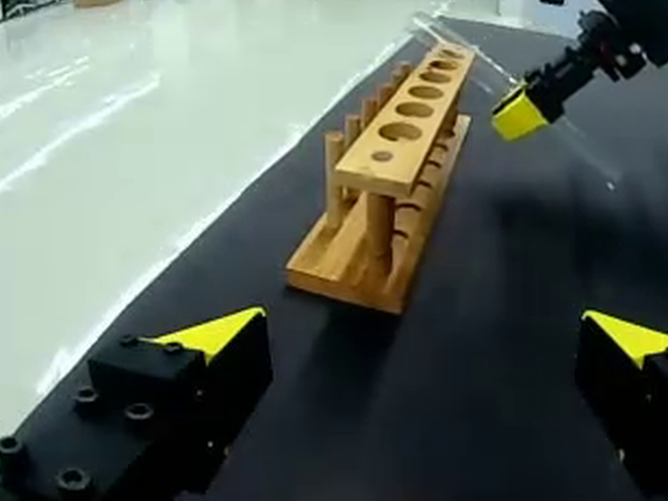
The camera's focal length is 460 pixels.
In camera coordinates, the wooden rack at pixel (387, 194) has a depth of 0.209 meters.
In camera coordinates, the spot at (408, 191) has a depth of 0.205 meters.
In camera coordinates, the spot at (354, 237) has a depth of 0.282 meters.
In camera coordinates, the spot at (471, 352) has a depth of 0.226 meters.
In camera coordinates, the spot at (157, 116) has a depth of 2.486 meters.
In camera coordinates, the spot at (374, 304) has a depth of 0.254 meters.
